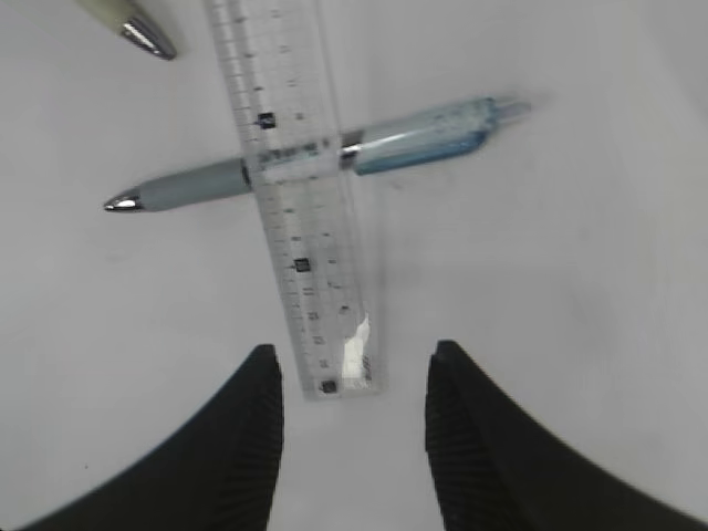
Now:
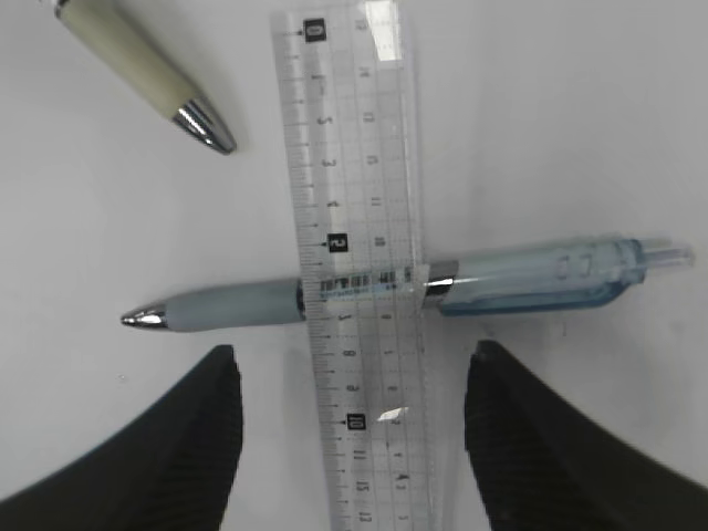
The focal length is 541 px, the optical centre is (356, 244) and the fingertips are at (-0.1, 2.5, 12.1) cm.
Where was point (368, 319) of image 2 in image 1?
[300, 181]
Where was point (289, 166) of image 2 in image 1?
[220, 60]
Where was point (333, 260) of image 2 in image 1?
[265, 135]
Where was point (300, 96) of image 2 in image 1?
[220, 2]
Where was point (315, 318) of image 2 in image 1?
[259, 184]
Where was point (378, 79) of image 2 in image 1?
out of view
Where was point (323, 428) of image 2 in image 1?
[277, 274]
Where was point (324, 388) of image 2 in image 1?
[274, 241]
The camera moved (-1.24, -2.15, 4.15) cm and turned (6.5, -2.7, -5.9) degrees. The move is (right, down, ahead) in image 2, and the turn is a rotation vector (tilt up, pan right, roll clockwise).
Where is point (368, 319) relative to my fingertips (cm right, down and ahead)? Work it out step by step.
Match in image 1: (300, 181)
Lens distortion: small
With the camera's turn undone = (300, 181) rotated by (-6.5, 2.7, 5.9) degrees = (330, 239)
Parallax in y = 239 - 319 = -80 px
Pixels from centre = 239 - 244 = -5 px
Depth = (focal length * move down - pixels from centre * move ahead) / parallax = (541 * (-2.15) - (-5) * 4.15) / (-80) = (-1163.15 - (-20.75)) / (-80) = -1142.4 / (-80) = 14.3 cm
Right of the camera = (x - centre x) * depth / focal length = (368 - 356) * 14.3 / 541 = 0.3 cm
Down from the camera = (y - centre y) * depth / focal length = (319 - 244) * 14.3 / 541 = 2.0 cm
Offset = (right, down, depth) - fingertips = (0.3, 2.0, 14.3) - (-0.1, 2.5, 12.1) = (0.4, -0.5, 2.2) cm
Would closing now pinch that exact spot? no
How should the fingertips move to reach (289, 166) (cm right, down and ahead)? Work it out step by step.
Match in image 1: (220, 60)
Lens distortion: small
With the camera's turn undone = (220, 60) rotated by (-6.5, 2.7, 5.9) degrees = (266, 117)
Parallax in y = 117 - 166 = -49 px
Pixels from centre = 117 - 244 = -127 px
Depth = (focal length * move down - pixels from centre * move ahead) / parallax = (541 * (-2.15) - (-127) * 4.15) / (-49) = (-1163.15 - (-527.05)) / (-49) = -636.1 / (-49) = 13.0 cm
Right of the camera = (x - centre x) * depth / focal length = (289 - 356) * 13.0 / 541 = -1.6 cm
Down from the camera = (y - centre y) * depth / focal length = (166 - 244) * 13.0 / 541 = -1.9 cm
Offset = (right, down, depth) - fingertips = (-1.6, -1.9, 13.0) - (-0.1, 2.5, 12.1) = (-1.5, -4.4, 0.9) cm
Would closing now pinch that exact spot? no
